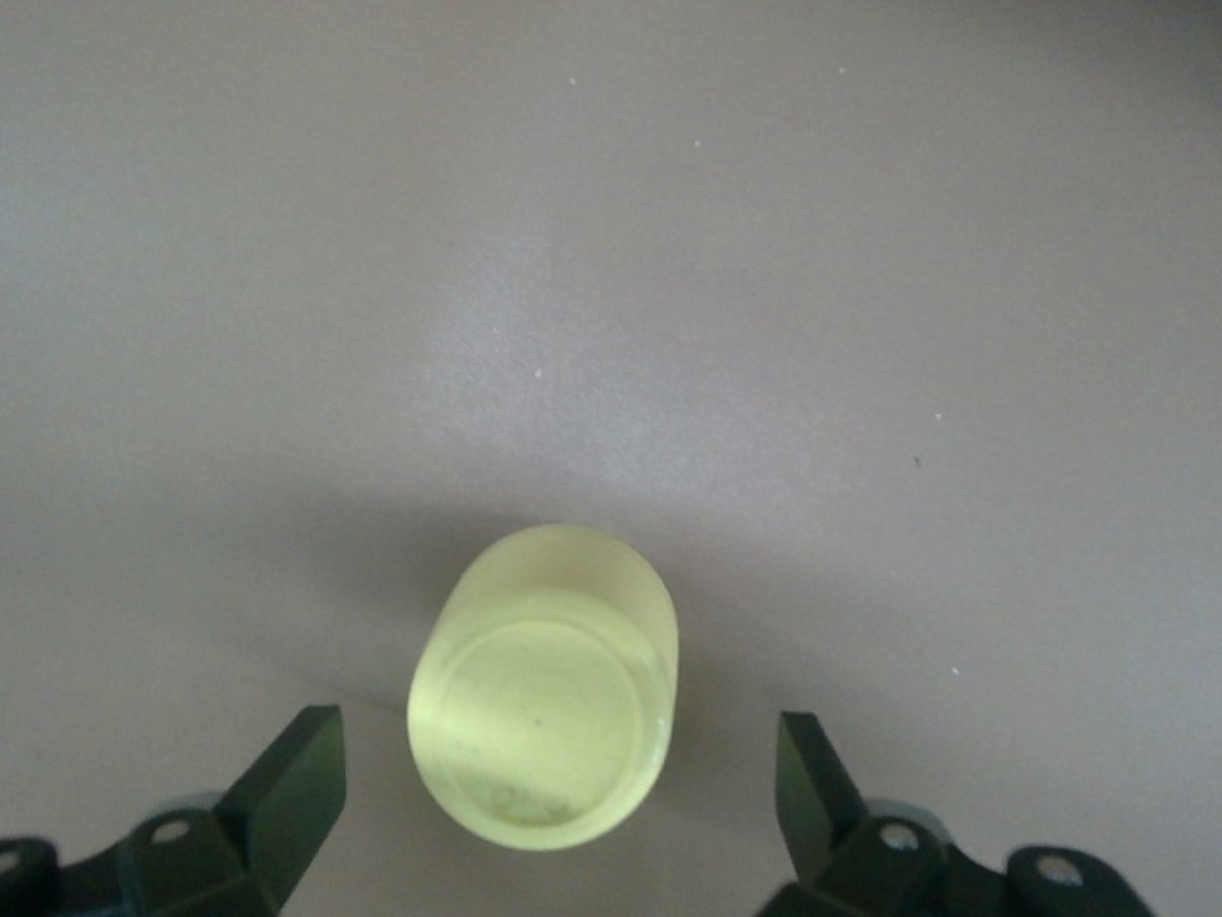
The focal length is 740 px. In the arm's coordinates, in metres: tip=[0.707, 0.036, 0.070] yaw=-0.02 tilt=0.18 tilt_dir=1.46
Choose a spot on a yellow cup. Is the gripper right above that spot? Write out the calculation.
Yellow cup: at (541, 702)
Where the gripper would land: (567, 730)
Error right in the image ≈ -0.004 m
Error up in the image ≈ 0.009 m
Image right, in the arm's axes = (cos(yaw), sin(yaw)) = (cos(-0.02), sin(-0.02)) = (1.000, -0.020)
Image up, in the arm's axes = (-sin(yaw), cos(yaw)) = (0.020, 1.000)
Move = error right * image right + error up * image up = -0.004 * (1.000, -0.020) + 0.009 * (0.020, 1.000) = (-0.004, 0.009) m
New position = tip + move = (0.707, 0.036) + (-0.004, 0.009) = (0.703, 0.045) m
Distance to move = sqrt((-0.004)^2 + 0.009^2) = 0.010 m
Lined up (within 0.02 m)? 0.010 < 0.02, so yes
